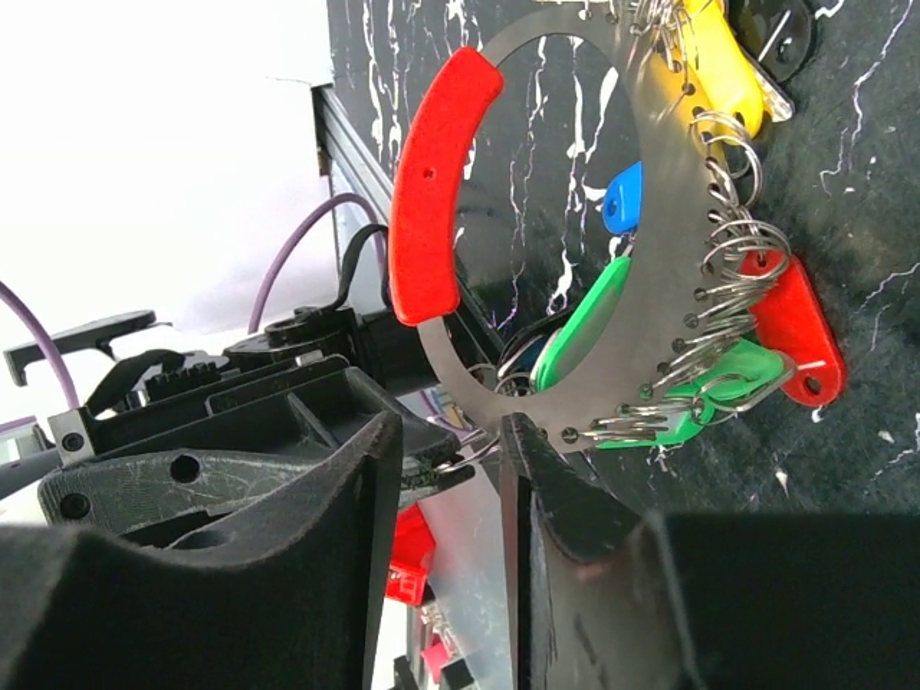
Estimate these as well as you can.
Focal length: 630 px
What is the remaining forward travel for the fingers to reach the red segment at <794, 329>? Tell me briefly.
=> Roughly 3.5cm ahead of the tips.
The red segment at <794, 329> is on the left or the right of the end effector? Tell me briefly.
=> Right, I think.
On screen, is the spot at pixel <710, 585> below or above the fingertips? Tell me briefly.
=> In the image, the spot at pixel <710, 585> is below the fingertips.
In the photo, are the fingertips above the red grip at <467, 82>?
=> No.
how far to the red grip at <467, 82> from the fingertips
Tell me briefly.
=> 9.7cm in a straight line.
